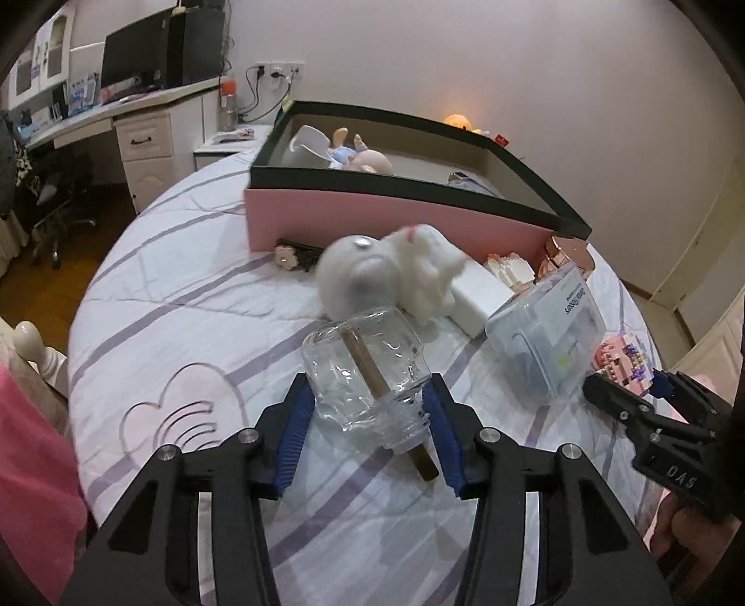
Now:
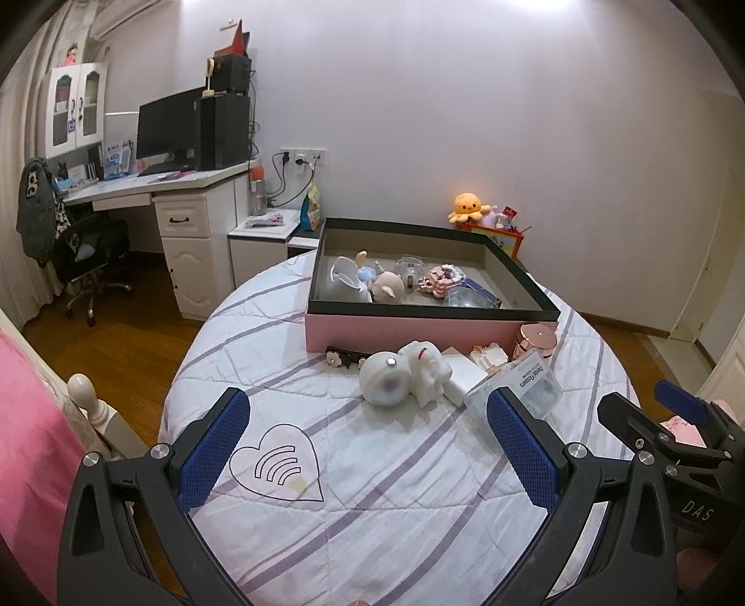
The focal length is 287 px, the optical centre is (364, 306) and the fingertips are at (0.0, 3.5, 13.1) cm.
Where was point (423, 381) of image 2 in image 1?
[419, 276]
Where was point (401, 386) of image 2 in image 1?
[385, 292]
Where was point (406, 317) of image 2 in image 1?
[395, 197]
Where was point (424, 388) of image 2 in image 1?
[422, 288]
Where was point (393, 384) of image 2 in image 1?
[374, 287]
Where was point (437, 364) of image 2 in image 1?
[441, 247]
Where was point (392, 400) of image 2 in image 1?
[371, 315]
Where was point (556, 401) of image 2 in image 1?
[598, 340]
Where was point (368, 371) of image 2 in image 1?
[330, 265]
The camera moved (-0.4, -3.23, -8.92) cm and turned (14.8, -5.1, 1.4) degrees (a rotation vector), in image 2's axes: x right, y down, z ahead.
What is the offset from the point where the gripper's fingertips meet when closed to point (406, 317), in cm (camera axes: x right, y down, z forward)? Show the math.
Match in image 1: (395, 197)
Lens distortion: too large to triangulate
Depth ≈ 26.0 cm
Right of the camera = (x − centre x) × depth ÷ focal length = (406 − 364) × 26.0 ÷ 287 = 3.8 cm
Down from the camera = (y − centre y) × depth ÷ focal length = (317 − 306) × 26.0 ÷ 287 = 1.0 cm
From the fingertips = (right, down, depth) − fingertips = (3.8, 1.0, 26.0) − (0.0, 3.5, 13.1) = (3.8, -2.5, 12.9) cm
Between the fingers? no
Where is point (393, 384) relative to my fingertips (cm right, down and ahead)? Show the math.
Match in image 1: (374, 287)
Lens distortion: too large to triangulate
Depth ≈ 21.3 cm
Right of the camera = (x − centre x) × depth ÷ focal length = (393 − 364) × 21.3 ÷ 287 = 2.2 cm
Down from the camera = (y − centre y) × depth ÷ focal length = (384 − 306) × 21.3 ÷ 287 = 5.8 cm
From the fingertips = (right, down, depth) − fingertips = (2.2, 5.8, 21.3) − (0.0, 3.5, 13.1) = (2.2, 2.3, 8.2) cm
Between the fingers? no
